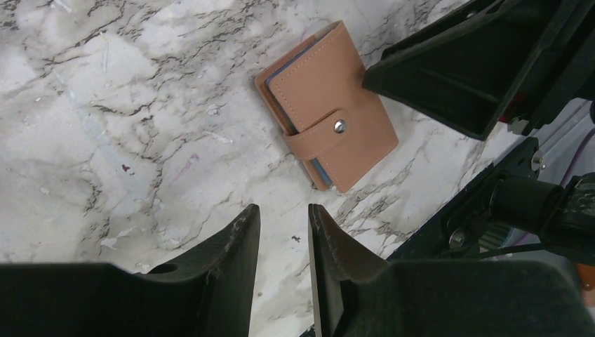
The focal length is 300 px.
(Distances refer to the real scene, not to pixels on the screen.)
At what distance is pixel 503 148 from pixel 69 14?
443 millimetres

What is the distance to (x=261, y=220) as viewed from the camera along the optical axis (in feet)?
0.753

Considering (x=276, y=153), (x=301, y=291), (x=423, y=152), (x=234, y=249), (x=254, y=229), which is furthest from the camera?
(x=423, y=152)

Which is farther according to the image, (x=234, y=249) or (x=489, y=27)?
(x=489, y=27)

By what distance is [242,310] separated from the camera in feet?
0.316

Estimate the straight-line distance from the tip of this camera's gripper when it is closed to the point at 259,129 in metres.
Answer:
0.082

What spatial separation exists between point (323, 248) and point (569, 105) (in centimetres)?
54.8

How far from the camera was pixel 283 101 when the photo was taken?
7.65 inches

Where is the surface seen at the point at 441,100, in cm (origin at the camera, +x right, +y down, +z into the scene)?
(8.4, -4.3, 18.1)

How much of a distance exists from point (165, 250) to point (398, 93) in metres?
0.181

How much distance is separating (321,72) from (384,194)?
0.144 m

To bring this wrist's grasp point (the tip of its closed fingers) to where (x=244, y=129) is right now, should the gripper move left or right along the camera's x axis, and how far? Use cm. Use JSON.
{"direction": "left", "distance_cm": 3.1}

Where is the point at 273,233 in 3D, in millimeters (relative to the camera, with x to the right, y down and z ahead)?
(-21, 48, 238)

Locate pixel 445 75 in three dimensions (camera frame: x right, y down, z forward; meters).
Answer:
(0.082, -0.055, 0.172)

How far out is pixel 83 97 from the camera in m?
0.157

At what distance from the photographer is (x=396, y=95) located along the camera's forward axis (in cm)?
19.3

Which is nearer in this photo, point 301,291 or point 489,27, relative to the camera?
point 489,27

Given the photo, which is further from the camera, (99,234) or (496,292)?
(99,234)

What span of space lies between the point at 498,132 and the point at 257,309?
13.58 inches

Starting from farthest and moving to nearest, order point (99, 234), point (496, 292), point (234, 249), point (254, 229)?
1. point (99, 234)
2. point (254, 229)
3. point (234, 249)
4. point (496, 292)

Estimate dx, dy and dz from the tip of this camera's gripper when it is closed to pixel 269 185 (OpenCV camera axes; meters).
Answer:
(-0.016, -0.009, 0.077)

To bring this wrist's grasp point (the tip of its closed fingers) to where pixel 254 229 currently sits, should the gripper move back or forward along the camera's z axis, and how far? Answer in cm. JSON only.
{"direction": "back", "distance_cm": 2.9}

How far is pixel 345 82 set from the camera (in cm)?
21.0

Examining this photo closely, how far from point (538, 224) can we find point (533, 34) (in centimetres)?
26.7

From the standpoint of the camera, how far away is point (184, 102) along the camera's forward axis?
18.3 cm

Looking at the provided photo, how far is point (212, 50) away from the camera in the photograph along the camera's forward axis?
0.184 metres

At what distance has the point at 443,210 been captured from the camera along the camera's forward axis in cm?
34.9
